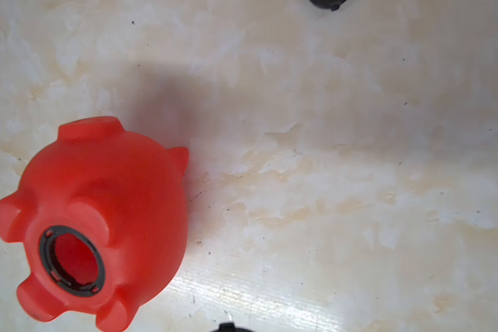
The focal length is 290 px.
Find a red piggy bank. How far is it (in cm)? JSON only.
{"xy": [94, 212], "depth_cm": 14.7}
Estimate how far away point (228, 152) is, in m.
0.23
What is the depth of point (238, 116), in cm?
22.8
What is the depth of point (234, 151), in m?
0.23
